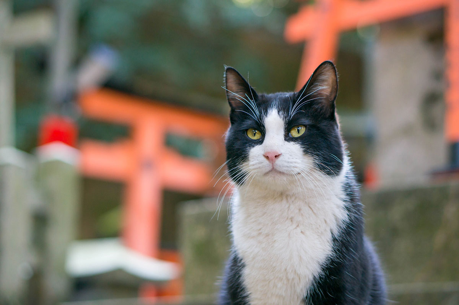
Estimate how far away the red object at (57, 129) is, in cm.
356.8
